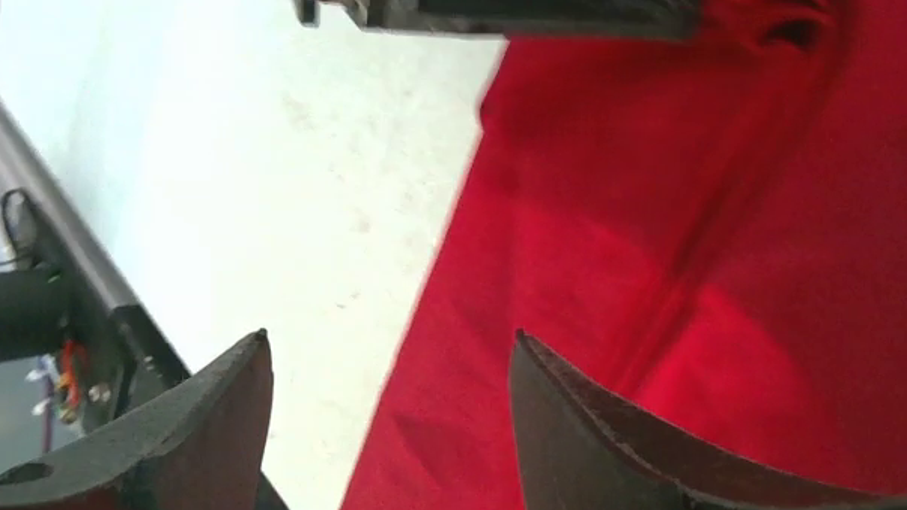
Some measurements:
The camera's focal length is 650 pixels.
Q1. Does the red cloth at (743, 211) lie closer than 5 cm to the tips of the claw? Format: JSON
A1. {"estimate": false}

